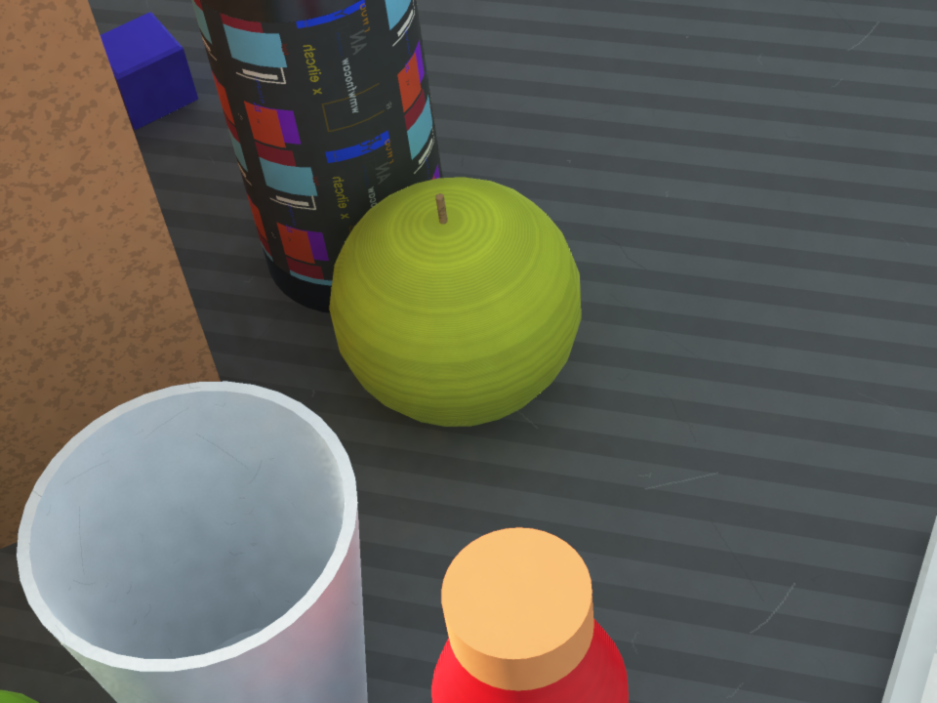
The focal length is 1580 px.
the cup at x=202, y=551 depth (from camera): 43.4 centimeters
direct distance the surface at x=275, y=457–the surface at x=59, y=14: 12.2 centimeters
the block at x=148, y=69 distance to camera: 59.5 centimeters
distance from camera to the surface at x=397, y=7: 46.1 centimeters
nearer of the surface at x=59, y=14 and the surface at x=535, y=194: the surface at x=59, y=14
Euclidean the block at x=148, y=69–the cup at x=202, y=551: 23.3 centimeters
